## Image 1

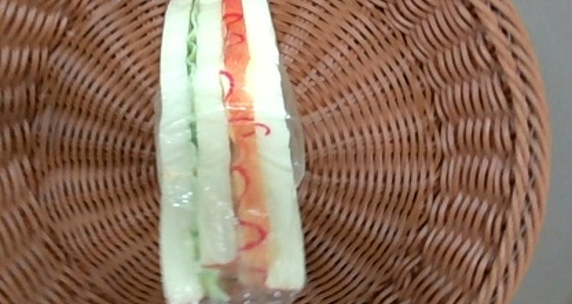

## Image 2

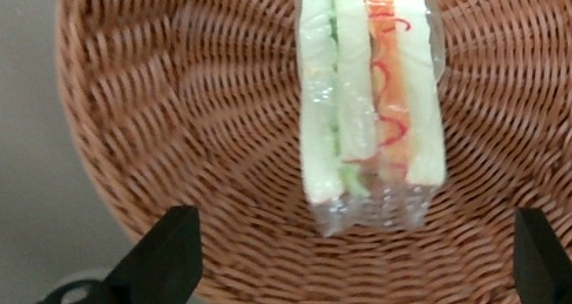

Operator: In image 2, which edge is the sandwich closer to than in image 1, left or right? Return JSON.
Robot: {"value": "right"}
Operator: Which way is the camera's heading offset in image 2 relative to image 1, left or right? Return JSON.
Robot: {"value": "left"}
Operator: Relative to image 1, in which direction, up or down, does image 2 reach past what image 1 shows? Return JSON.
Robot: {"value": "down"}
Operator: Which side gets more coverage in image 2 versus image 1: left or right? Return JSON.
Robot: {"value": "left"}
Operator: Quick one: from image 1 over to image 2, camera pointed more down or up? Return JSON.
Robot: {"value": "down"}
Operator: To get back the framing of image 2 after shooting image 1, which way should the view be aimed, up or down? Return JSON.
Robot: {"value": "down"}
